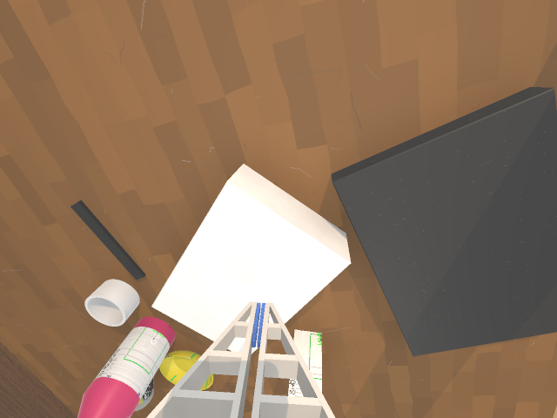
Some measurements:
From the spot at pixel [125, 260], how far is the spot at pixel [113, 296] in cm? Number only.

4.3

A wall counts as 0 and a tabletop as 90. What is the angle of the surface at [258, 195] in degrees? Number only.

0

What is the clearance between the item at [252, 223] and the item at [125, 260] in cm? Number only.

3.5

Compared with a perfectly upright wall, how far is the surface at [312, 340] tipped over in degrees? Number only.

0

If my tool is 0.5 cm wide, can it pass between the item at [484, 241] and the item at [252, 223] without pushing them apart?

Yep.

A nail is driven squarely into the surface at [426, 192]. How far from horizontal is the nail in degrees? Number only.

90

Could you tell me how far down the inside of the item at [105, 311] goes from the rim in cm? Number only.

2.0

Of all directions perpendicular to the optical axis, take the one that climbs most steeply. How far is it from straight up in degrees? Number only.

62

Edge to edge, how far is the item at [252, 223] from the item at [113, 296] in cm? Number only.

6.3

